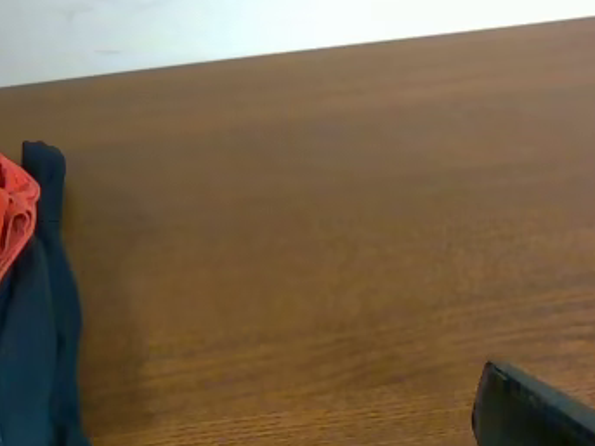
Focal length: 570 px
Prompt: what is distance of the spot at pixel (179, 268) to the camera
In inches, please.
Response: From the viewpoint of this photo, the spot at pixel (179, 268) is 13.6 inches away.

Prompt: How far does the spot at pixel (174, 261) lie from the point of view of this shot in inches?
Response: The spot at pixel (174, 261) has a depth from the camera of 13.9 inches.

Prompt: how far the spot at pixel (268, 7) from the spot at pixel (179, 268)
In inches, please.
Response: Going straight from the spot at pixel (268, 7) to the spot at pixel (179, 268) covers 13.6 inches.

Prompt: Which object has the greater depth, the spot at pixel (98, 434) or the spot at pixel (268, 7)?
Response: Ranking the spot at pixel (98, 434) and the spot at pixel (268, 7) by depth, the farther comes out as the spot at pixel (268, 7).

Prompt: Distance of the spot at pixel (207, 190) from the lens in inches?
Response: Seen from the camera, the spot at pixel (207, 190) lies at a depth of 16.2 inches.

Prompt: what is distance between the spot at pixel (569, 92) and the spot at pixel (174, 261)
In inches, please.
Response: The real-world distance between the spot at pixel (569, 92) and the spot at pixel (174, 261) is approximately 15.2 inches.

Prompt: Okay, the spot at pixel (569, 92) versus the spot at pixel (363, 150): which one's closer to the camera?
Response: For the spot at pixel (569, 92) versus the spot at pixel (363, 150), closer to the camera is the spot at pixel (363, 150).

